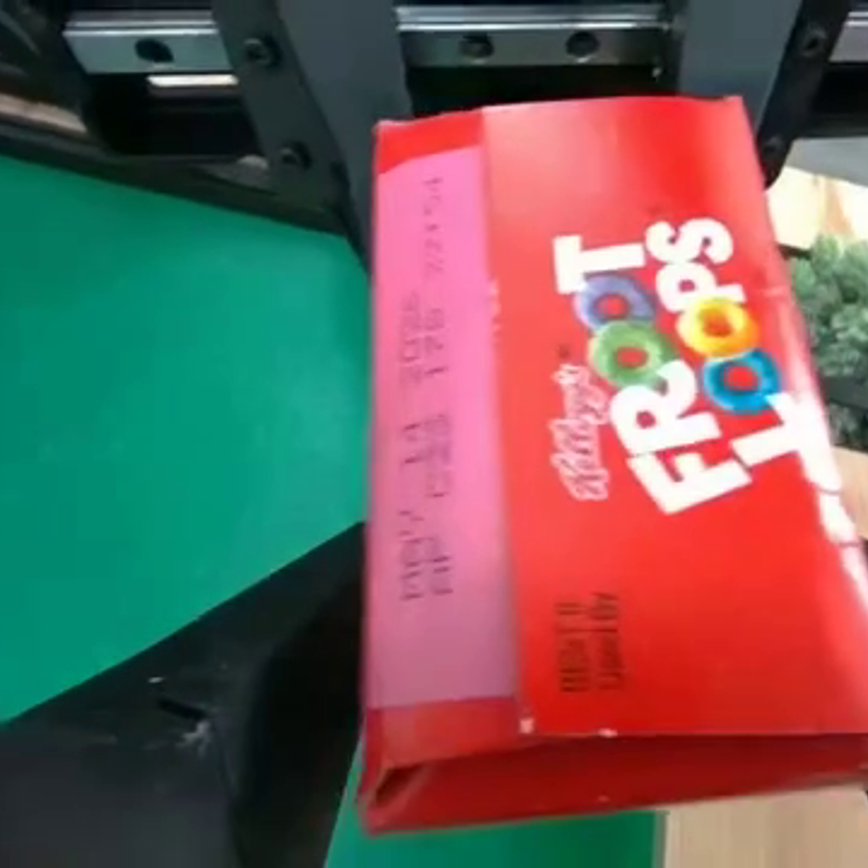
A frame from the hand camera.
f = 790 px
Measure the gap from the fingertips to the red box at x=628, y=659. Answer in centimeters. Answer in JSON. Answer: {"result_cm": 5.0}
